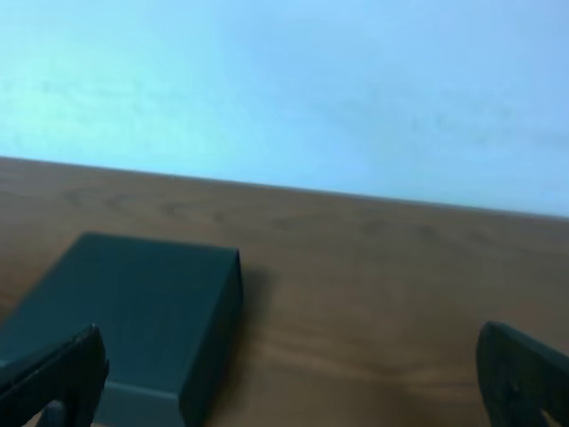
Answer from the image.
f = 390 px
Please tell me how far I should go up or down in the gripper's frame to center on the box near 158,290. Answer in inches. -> 6.5 inches down.
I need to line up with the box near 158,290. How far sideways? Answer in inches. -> 5.2 inches to the left.
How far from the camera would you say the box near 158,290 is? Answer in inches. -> 15.5 inches.
